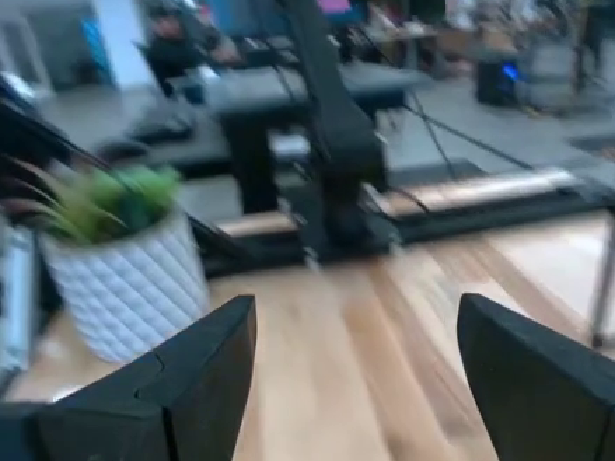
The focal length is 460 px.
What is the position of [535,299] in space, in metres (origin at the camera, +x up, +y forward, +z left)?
(-0.070, 0.455, -0.234)

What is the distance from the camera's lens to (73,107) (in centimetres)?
459.0

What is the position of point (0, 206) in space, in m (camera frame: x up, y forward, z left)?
(0.026, 0.491, 0.331)

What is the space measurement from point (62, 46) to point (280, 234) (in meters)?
4.87

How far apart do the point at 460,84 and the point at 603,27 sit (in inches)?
64.88

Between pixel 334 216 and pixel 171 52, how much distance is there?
3.43 m

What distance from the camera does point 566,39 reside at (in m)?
4.24

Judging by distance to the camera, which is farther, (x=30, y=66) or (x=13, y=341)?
(x=30, y=66)

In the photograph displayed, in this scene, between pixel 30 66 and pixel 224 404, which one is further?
pixel 30 66

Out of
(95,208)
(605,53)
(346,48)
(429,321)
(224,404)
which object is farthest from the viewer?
(605,53)

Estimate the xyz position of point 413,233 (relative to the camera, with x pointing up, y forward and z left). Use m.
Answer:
(-0.004, 0.588, -0.139)

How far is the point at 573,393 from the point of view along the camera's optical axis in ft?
0.21

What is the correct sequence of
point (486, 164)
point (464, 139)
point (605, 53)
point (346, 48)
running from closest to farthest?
point (346, 48) < point (486, 164) < point (464, 139) < point (605, 53)

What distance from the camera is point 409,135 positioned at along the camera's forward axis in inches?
158.70

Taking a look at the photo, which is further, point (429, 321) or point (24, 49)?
point (24, 49)

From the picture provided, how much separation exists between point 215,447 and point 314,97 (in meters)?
0.49

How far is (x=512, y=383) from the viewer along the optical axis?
0.08 meters

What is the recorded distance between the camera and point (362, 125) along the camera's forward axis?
0.52m

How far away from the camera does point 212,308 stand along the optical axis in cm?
51.3

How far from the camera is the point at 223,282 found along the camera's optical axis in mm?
565

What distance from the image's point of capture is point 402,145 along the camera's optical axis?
378.9 cm

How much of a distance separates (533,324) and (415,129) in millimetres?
4287

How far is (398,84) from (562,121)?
3628 mm
